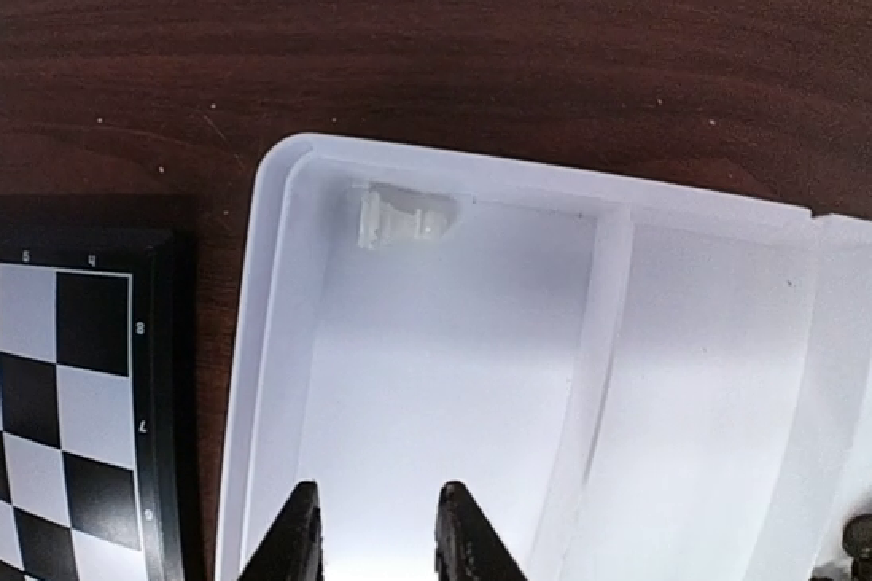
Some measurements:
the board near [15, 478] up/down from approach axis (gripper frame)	0.07m down
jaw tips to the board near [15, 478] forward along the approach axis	0.04m
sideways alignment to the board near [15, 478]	0.14m to the left
